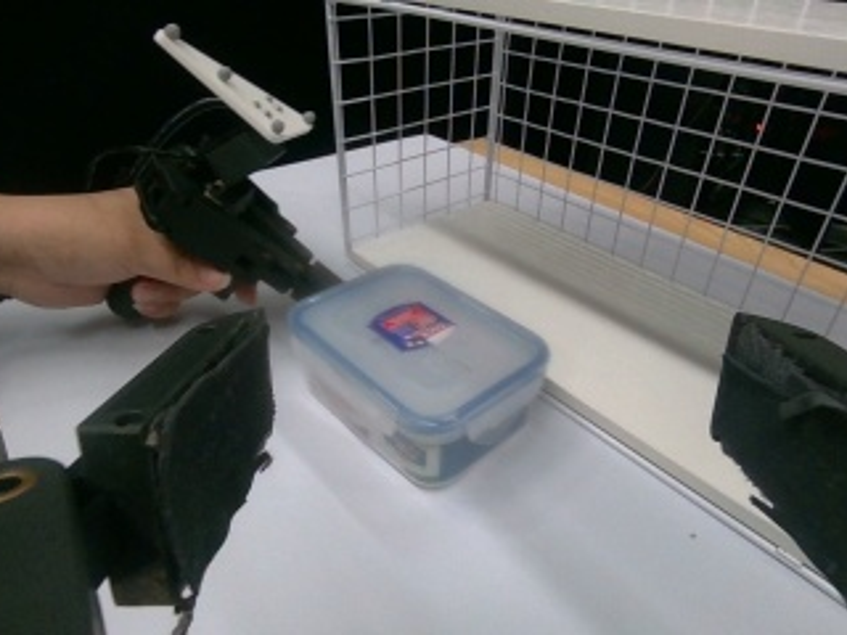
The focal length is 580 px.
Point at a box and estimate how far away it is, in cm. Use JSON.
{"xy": [422, 366], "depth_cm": 27.2}
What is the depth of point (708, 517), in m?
0.265
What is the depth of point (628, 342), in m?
0.354
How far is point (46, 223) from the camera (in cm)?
31.2
